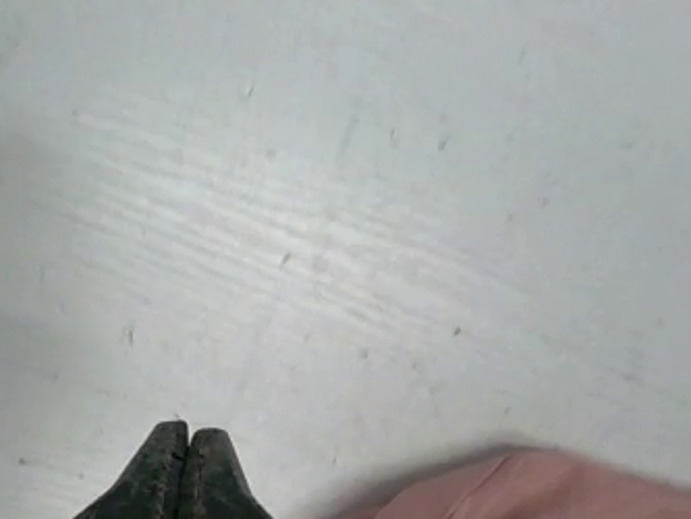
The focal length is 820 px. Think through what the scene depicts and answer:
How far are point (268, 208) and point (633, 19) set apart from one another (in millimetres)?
143

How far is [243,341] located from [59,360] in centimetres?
5.9

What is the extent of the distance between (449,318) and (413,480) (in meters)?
0.058

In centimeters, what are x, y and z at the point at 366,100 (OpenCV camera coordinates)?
(0.6, -5.0, 27.1)

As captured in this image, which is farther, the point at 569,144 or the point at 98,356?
the point at 569,144

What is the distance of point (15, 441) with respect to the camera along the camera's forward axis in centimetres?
23.8

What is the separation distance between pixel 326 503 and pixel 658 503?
0.133m

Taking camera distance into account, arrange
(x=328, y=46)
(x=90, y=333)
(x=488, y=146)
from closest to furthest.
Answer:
(x=90, y=333)
(x=328, y=46)
(x=488, y=146)

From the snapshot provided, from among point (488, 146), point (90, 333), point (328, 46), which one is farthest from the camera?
point (488, 146)

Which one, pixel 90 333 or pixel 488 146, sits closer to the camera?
pixel 90 333

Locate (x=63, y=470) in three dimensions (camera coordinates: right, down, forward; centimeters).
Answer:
(-8.9, 6.6, 24.3)

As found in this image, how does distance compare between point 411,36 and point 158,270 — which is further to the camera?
point 411,36

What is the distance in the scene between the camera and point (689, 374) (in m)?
0.323

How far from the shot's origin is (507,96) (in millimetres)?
289

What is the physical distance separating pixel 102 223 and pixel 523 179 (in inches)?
5.63

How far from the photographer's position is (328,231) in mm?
270

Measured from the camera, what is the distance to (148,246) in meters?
0.249

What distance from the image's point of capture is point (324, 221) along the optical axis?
26.9 centimetres

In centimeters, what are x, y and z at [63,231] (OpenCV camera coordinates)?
(-8.5, -0.9, 24.0)

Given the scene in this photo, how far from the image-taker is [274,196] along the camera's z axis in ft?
0.862

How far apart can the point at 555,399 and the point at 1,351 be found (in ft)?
0.635

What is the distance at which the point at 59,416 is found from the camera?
0.242 metres

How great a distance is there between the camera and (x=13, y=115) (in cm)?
23.4
